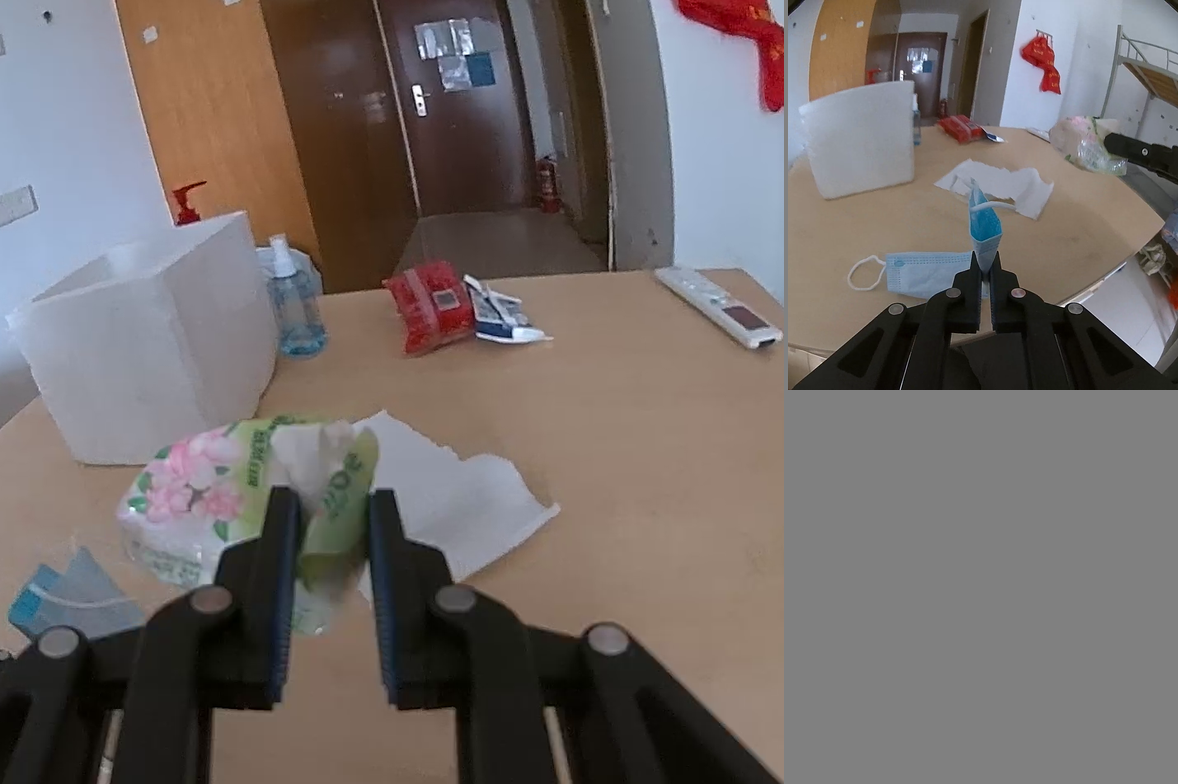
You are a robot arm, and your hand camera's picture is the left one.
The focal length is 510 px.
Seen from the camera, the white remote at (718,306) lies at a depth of 42.1 cm.
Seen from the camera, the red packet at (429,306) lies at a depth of 47.8 cm.
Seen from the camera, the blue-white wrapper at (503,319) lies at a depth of 47.4 cm.
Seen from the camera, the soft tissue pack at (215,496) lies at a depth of 12.8 cm.
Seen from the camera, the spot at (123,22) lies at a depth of 133.7 cm.
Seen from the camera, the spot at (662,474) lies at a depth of 29.1 cm.
